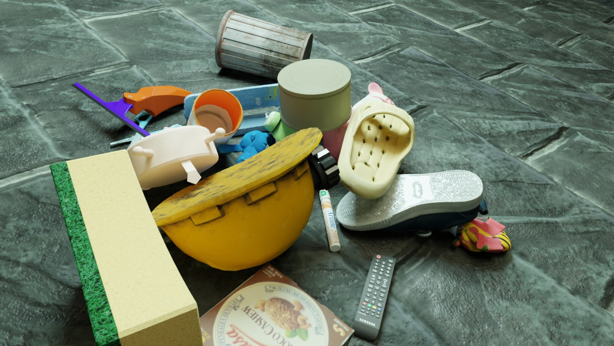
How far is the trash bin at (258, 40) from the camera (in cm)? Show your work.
Edges: (217, 30), (309, 58)
Physical size parallel to the image plane: about 21.9 cm
Apparent size = sqrt((309 - 217)^2 + (58 - 30)^2) = 96 px
Focal length: about 440 px
Distance = focal length * physical size / apparent size = 440 * 21.9 / 96 = 100.4 cm
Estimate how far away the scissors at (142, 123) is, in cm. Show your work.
Edges: (111, 147), (176, 124)
Physical size parallel to the image plane: about 12.8 cm
Apparent size = sqrt((176 - 111)^2 + (147 - 124)^2) = 69 px
Distance = focal length * physical size / apparent size = 440 * 12.8 / 69 = 81.6 cm
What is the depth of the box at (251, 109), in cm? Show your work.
Edges: (185, 118), (279, 106)
Physical size parallel to the image plane: about 18.4 cm
Apparent size = sqrt((279 - 185)^2 + (118 - 106)^2) = 95 px
Distance = focal length * physical size / apparent size = 440 * 18.4 / 95 = 85.2 cm
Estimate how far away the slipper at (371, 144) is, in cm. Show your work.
Edges: (394, 105), (354, 193)
Physical size parallel to the image plane: about 15.6 cm
Apparent size = sqrt((394 - 354)^2 + (193 - 105)^2) = 97 px
Distance = focal length * physical size / apparent size = 440 * 15.6 / 97 = 70.8 cm
